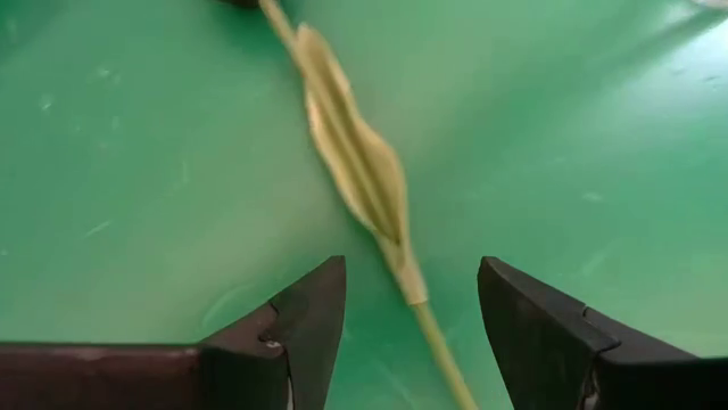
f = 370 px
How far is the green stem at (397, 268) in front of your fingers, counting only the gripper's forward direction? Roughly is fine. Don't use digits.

one inch

